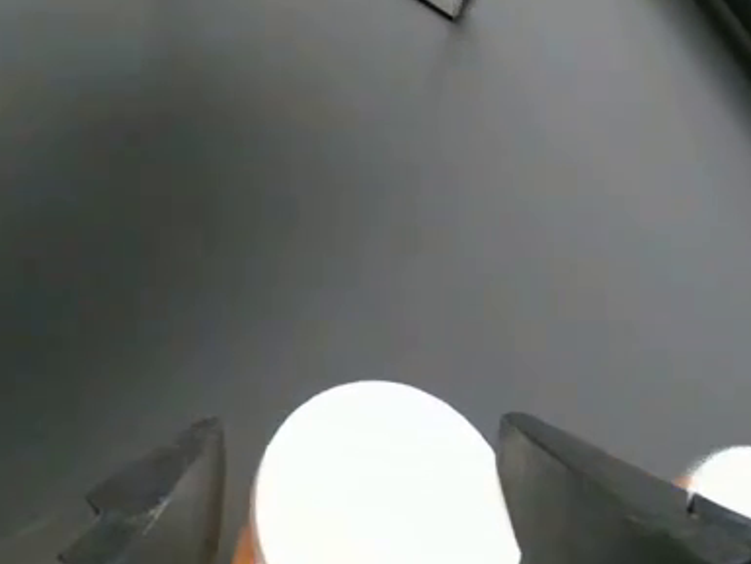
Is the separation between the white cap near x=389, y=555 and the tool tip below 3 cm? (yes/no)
Yes
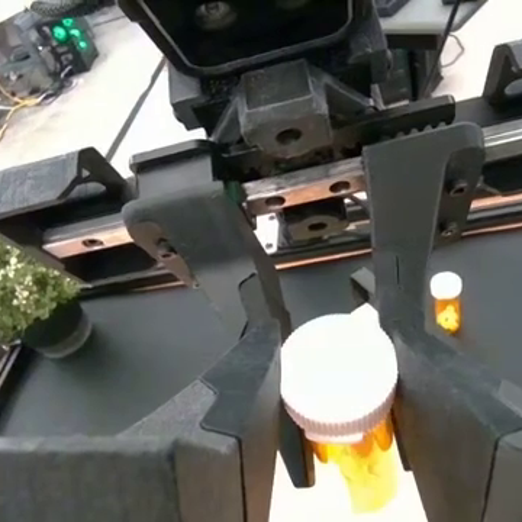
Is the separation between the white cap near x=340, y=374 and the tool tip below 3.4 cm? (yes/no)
Yes
